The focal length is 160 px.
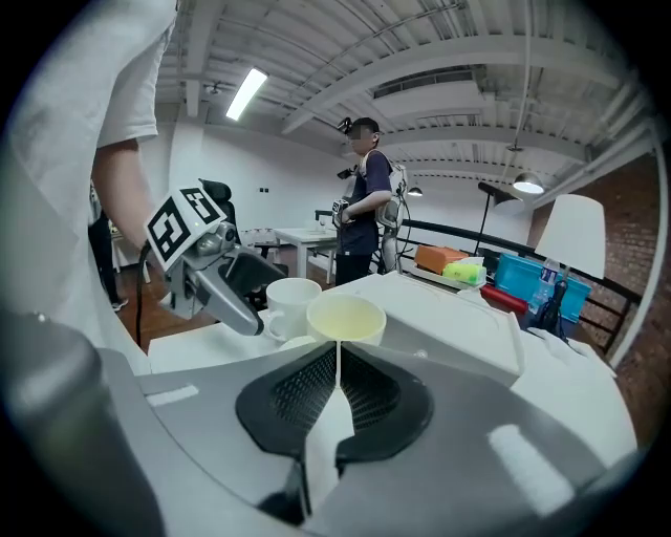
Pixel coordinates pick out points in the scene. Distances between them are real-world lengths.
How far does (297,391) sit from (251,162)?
386.8 centimetres

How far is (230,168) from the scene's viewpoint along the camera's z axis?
8.045 ft

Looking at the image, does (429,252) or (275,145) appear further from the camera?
(275,145)

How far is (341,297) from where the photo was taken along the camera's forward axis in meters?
0.199

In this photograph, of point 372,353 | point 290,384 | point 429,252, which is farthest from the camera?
point 429,252

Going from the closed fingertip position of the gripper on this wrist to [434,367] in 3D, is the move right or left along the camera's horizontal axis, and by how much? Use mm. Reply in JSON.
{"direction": "right", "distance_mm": 54}

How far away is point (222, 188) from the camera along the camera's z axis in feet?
3.300

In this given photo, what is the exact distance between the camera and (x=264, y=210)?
3.214 m

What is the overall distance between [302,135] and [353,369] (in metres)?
4.444

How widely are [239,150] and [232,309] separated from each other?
149.97 inches

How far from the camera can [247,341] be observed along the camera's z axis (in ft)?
0.694

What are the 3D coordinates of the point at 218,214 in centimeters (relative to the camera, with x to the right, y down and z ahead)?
(-15.7, -6.8, 17.3)

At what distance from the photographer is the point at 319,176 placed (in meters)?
3.837

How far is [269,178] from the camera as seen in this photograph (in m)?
3.076

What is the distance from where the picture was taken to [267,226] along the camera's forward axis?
11.008 feet

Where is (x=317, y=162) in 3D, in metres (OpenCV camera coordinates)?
(-0.558, -2.720, 3.678)

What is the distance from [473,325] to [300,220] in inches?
159.19

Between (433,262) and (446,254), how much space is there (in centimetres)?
5.8

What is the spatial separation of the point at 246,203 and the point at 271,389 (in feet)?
12.075

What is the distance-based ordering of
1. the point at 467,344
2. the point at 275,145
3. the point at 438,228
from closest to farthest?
the point at 467,344 → the point at 438,228 → the point at 275,145

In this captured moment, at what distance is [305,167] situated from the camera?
3529 mm

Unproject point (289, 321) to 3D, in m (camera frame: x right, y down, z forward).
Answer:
(-0.062, 0.070, 0.191)

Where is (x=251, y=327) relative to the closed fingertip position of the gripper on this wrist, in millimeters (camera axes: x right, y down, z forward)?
(-63, -4, 7)

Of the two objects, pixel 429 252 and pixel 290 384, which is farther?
pixel 429 252

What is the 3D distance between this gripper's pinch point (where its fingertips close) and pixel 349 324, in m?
0.098

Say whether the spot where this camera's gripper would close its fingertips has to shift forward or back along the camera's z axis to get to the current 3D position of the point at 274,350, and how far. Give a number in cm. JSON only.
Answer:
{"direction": "forward", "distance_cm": 9.8}

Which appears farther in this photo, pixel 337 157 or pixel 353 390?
pixel 337 157
